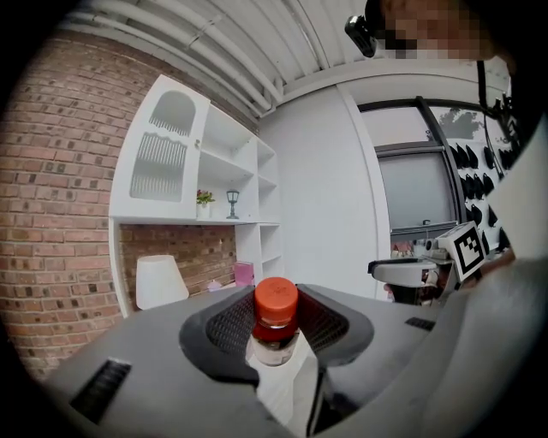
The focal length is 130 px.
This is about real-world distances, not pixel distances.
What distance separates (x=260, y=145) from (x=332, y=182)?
2.210ft

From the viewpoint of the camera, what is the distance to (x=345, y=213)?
37.77 inches

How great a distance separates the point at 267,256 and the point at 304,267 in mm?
354

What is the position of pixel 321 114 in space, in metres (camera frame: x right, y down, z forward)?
(0.475, -1.099, 1.094)

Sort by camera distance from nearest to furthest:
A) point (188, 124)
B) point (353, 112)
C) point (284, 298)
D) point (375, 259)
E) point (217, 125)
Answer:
point (284, 298), point (188, 124), point (217, 125), point (375, 259), point (353, 112)

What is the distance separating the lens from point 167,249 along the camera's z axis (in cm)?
58.6

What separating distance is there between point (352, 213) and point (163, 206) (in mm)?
1139

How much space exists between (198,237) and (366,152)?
1439mm

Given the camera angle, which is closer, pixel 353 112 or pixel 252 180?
pixel 252 180

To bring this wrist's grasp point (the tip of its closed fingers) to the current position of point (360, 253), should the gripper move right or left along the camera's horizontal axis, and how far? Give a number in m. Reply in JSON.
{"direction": "right", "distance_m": 0.642}

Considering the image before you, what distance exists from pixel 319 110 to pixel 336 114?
0.19m

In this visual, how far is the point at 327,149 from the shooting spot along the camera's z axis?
3.465 feet

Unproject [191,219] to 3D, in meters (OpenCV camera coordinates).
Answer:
(-0.327, 0.003, 0.446)

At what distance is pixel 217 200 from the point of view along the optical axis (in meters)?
0.85

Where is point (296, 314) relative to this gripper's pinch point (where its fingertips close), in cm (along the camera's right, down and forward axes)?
(1.0, 2.9, -1.4)

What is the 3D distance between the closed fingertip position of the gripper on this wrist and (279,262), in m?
0.97

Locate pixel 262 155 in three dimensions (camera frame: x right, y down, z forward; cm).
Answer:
(-12.5, -58.1, 110.3)

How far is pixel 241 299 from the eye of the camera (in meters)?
0.09

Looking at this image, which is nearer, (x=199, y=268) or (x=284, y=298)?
(x=284, y=298)

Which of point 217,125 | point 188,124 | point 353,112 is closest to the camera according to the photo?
point 188,124

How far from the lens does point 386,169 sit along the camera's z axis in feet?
3.47

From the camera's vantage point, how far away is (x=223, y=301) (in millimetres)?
73

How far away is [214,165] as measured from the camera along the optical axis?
0.65m

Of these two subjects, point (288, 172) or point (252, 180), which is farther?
point (288, 172)

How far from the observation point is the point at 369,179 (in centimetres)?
87.8

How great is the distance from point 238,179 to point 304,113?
111.4 centimetres

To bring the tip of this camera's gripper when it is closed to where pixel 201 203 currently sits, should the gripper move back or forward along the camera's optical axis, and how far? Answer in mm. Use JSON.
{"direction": "forward", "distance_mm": 439}
